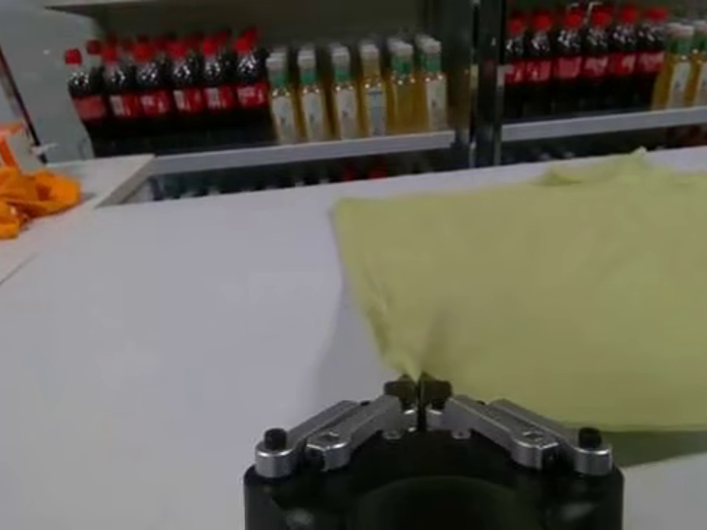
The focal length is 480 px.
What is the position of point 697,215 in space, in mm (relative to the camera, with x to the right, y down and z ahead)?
(373, -54, 485)

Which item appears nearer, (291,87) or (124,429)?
(124,429)

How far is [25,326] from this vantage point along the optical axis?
42.9 centimetres

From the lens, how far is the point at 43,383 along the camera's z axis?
1.175ft

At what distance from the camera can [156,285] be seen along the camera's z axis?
0.468 meters

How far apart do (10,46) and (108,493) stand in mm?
1052

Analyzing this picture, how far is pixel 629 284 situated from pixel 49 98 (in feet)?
3.980

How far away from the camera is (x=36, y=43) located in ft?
3.493

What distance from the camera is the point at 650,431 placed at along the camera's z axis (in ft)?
0.845

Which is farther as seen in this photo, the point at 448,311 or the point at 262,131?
the point at 262,131

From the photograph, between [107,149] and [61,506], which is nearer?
[61,506]

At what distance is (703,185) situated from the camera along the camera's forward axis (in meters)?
0.547

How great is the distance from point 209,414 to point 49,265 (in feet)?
1.090

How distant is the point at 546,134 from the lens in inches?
45.32

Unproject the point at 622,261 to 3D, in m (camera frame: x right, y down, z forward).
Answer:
(0.247, -0.003, 0.417)

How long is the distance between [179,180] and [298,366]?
1124 millimetres

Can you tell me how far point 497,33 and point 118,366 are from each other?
94.9 cm

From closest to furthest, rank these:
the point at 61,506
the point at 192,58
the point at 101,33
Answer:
the point at 61,506 < the point at 192,58 < the point at 101,33

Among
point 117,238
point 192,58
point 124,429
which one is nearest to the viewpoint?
point 124,429

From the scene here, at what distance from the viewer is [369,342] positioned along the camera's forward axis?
36.2 cm

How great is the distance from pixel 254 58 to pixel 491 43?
0.520m

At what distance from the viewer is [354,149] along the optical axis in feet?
3.762

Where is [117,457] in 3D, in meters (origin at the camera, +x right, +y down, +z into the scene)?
(-0.140, 0.115, 0.290)
